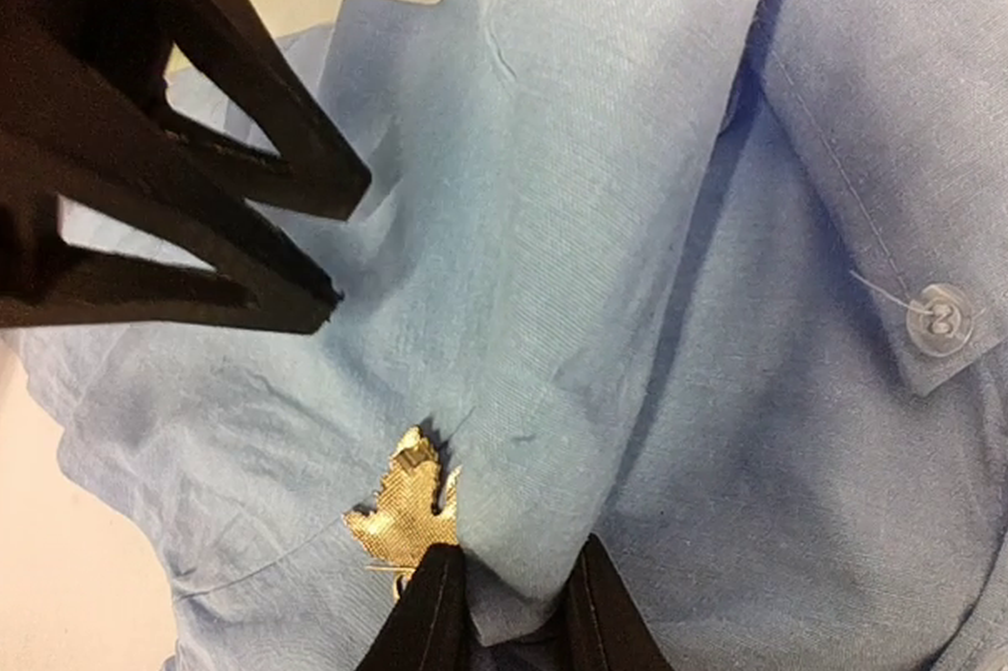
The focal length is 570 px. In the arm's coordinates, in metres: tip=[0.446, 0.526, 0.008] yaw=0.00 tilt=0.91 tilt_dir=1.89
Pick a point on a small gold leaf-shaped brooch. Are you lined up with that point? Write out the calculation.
Small gold leaf-shaped brooch: pixel (407, 523)
Where the gripper would land if it went straight down: (507, 567)
Gap right in the picture: about -0.019 m
Gap up in the picture: about 0.008 m
Picture right, in the arm's axes = (cos(yaw), sin(yaw)) = (cos(0.00), sin(0.00)) = (1.000, 0.000)
Picture up, in the arm's axes = (-sin(yaw), cos(yaw)) = (0.000, 1.000)
Move = gap right * picture right + gap up * picture up = -0.019 * (1.000, 0.000) + 0.008 * (0.000, 1.000) = (-0.019, 0.008) m
New position = tip + move = (0.446, 0.526) + (-0.019, 0.008) = (0.427, 0.534) m
Distance to move = sqrt((-0.019)^2 + 0.008^2) = 0.021 m
Lined up (within 0.02 m)? 0.021 >= 0.02, so no
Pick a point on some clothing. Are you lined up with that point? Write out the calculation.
Clothing: pixel (710, 115)
Where the gripper would land if it went straight down: (507, 567)
Gap right in the picture: about 0.046 m
Gap up in the picture: about 0.068 m
Picture right, in the arm's axes = (cos(yaw), sin(yaw)) = (cos(0.00), sin(0.00)) = (1.000, 0.000)
Picture up, in the arm's axes = (-sin(yaw), cos(yaw)) = (0.000, 1.000)
Move = gap right * picture right + gap up * picture up = 0.046 * (1.000, 0.000) + 0.068 * (0.000, 1.000) = (0.046, 0.068) m
New position = tip + move = (0.446, 0.526) + (0.046, 0.068) = (0.492, 0.594) m
Distance to move = sqrt(0.046^2 + 0.068^2) = 0.082 m
Lined up (within 0.02 m)? 0.082 >= 0.02, so no
